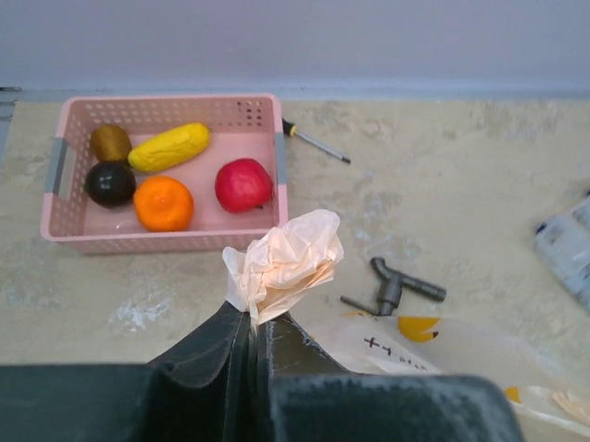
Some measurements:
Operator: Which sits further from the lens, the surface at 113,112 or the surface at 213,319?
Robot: The surface at 113,112
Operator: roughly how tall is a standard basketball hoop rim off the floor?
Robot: A regulation rim is 10 feet, about 3.05 m, above the floor.
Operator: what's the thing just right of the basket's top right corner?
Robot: a screwdriver
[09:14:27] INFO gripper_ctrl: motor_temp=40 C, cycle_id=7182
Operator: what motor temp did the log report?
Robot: 40 C
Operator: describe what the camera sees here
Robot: A gripper holds a crumpled piece of pale, thin material over a worn surface with a pink basket of fruit-like items, a few tools and some plastic packaging.
